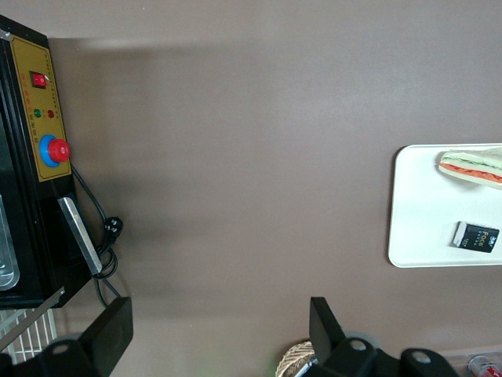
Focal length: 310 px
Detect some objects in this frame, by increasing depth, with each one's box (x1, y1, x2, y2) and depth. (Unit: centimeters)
sandwich: [438, 147, 502, 189], 51.6 cm
small black box: [453, 221, 499, 253], 60.4 cm
white tray: [389, 144, 502, 268], 61.6 cm
white wire rack: [0, 288, 64, 364], 63.9 cm

